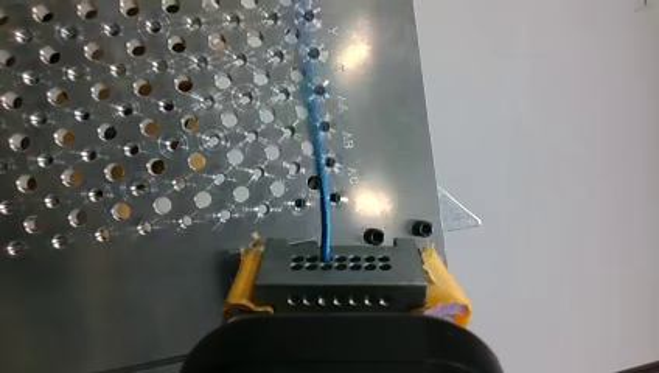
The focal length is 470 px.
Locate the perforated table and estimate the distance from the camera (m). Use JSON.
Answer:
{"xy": [117, 117], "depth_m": 0.236}

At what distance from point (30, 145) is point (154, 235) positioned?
7.2 centimetres

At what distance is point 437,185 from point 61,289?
0.677 ft

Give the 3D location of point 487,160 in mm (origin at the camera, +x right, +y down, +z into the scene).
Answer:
(100, -25, 300)

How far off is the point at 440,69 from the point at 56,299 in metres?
0.247

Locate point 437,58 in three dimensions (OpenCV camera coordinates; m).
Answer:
(0.065, -0.087, 0.288)

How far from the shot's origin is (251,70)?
24.9 cm

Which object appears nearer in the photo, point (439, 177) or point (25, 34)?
point (25, 34)

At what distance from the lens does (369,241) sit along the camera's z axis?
263 millimetres

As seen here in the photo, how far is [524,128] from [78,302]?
279 mm

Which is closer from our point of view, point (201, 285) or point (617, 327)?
point (201, 285)

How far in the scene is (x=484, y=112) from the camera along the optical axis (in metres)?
0.298

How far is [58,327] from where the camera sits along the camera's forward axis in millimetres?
232

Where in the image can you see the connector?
(339, 278)

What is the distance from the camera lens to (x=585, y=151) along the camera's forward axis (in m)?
0.319

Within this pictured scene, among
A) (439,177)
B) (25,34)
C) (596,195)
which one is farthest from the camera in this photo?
(596,195)

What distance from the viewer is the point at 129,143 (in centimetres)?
23.7

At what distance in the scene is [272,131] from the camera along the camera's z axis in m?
0.252

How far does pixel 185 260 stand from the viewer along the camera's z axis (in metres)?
0.244

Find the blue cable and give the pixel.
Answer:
(320, 140)
